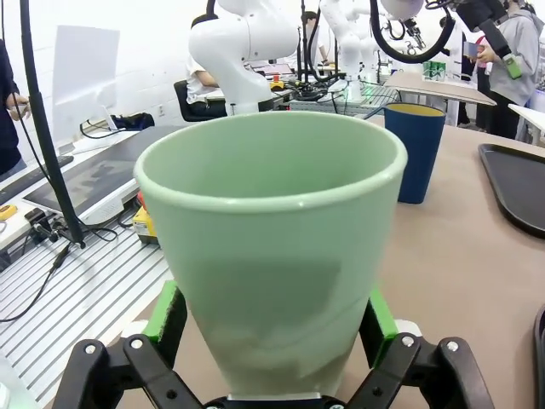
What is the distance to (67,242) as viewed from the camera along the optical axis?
0.572m

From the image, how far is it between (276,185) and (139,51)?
9.756 feet

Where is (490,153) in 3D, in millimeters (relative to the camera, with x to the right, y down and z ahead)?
(445, -118, 512)

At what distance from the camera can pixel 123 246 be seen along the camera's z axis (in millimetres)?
558

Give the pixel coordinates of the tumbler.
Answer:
[272,247]

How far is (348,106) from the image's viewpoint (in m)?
1.580

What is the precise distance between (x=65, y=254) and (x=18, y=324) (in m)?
0.193

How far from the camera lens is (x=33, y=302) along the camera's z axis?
41.9cm

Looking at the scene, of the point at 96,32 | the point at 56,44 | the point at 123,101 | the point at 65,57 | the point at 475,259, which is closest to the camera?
the point at 475,259

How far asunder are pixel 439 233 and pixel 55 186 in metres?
0.560

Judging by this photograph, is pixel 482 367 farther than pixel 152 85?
No

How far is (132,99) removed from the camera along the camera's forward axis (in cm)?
249.7

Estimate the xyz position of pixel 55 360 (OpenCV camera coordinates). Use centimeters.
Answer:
(-31.0, 21.1, 32.3)

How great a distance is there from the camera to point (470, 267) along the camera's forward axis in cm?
25.9

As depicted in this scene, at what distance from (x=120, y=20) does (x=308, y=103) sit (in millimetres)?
1919

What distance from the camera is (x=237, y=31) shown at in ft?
1.902

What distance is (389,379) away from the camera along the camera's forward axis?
74 millimetres
